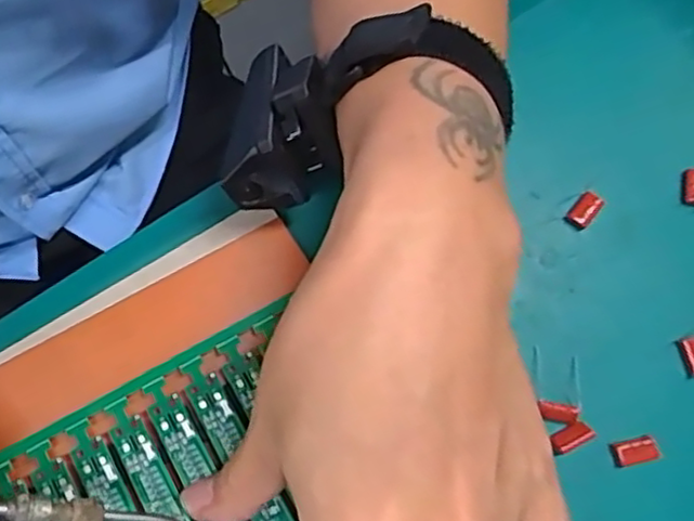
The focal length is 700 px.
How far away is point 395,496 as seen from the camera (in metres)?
0.194

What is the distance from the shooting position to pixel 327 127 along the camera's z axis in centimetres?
26.7

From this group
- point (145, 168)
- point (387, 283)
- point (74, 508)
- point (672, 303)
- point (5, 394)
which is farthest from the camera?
point (145, 168)

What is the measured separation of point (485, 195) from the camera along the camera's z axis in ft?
0.696

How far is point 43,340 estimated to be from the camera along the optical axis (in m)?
0.285

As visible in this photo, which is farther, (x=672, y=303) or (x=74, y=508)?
(x=672, y=303)

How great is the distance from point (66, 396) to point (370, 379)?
0.165 metres

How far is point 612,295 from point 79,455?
228 millimetres

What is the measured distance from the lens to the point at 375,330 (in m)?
0.193

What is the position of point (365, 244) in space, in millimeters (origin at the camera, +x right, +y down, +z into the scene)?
(4, -5, 197)

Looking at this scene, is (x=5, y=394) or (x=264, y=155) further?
(x=5, y=394)

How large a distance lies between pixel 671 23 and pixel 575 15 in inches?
1.93

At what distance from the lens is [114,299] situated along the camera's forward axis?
290 mm

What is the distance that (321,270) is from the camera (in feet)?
0.682

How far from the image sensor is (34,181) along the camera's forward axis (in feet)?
1.317

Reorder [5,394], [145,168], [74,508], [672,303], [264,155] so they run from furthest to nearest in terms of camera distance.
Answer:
1. [145,168]
2. [672,303]
3. [5,394]
4. [264,155]
5. [74,508]

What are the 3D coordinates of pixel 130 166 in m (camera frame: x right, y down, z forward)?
(-0.155, -0.067, 0.478)

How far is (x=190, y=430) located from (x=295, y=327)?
88 mm

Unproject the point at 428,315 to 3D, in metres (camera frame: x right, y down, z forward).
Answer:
(0.020, 0.014, 0.193)

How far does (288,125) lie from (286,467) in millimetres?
123

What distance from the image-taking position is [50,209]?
438 mm

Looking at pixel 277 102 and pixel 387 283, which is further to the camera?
pixel 277 102

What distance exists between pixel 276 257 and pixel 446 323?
0.403ft
